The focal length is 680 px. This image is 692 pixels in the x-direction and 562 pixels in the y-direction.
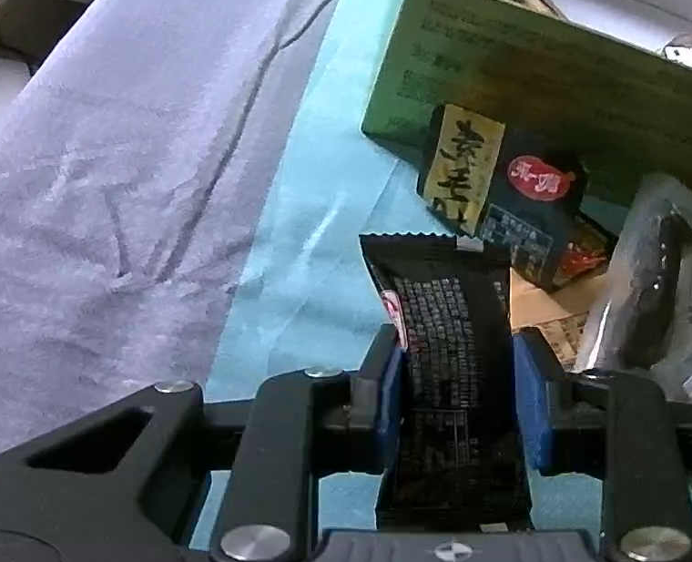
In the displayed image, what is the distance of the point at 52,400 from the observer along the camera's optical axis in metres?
0.166

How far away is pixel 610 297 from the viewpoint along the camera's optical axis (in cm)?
19.9

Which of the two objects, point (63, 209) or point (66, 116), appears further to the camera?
point (66, 116)

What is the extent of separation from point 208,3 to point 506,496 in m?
0.242

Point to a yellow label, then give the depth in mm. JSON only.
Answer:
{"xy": [466, 164], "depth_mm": 219}

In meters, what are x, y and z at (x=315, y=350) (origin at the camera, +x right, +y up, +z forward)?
(-0.009, -0.020, 0.193)

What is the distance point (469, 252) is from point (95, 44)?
0.184 m

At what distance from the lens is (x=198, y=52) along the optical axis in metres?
0.259

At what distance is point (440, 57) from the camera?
0.724 ft

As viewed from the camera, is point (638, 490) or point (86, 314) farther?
point (86, 314)

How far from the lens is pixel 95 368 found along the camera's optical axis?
17.4 centimetres

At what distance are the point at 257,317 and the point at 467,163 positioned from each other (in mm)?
85

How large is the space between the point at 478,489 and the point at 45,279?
132 millimetres

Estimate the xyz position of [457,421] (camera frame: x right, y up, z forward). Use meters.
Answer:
(0.020, -0.026, 0.125)

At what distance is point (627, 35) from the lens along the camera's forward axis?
0.356 meters

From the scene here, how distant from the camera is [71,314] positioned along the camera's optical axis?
0.181 metres

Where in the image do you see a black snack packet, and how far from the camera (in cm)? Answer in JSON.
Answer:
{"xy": [454, 350], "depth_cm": 13.2}

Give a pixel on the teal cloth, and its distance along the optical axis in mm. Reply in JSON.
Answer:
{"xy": [318, 168], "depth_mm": 236}

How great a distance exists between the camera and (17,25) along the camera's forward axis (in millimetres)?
983

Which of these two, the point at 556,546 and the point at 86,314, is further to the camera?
the point at 86,314
